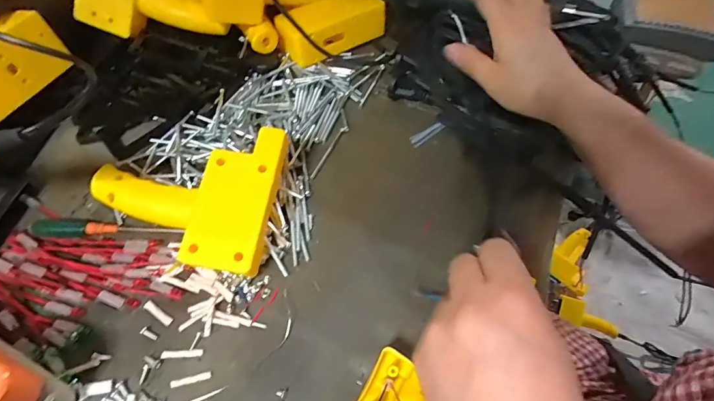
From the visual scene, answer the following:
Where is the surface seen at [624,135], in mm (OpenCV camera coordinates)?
(204, -49, 292)

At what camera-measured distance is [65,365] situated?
10.91 inches

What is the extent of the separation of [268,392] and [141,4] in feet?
1.412

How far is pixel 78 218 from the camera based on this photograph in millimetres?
353

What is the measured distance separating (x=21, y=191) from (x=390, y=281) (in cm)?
35.0

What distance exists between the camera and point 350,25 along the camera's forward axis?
470 millimetres

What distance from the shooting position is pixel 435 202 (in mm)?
368

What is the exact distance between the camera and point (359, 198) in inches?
14.80

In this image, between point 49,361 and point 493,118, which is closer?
point 49,361

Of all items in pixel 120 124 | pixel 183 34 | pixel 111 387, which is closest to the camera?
pixel 111 387

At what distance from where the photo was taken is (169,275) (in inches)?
12.59

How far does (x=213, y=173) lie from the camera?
325mm

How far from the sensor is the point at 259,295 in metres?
0.314

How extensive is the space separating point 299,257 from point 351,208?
7.2cm

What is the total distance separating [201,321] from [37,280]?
14.2cm

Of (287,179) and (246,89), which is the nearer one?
(287,179)

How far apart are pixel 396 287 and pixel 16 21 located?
0.443 m

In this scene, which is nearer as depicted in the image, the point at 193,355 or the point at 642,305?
the point at 193,355

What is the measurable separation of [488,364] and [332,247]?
199 mm

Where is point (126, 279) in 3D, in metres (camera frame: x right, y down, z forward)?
(-0.189, 0.065, 0.316)

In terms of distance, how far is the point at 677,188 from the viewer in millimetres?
301

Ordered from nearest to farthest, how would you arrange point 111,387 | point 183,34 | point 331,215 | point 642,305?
point 111,387
point 331,215
point 183,34
point 642,305

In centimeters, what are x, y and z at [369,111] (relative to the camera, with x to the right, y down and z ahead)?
(1.4, -10.2, 43.6)
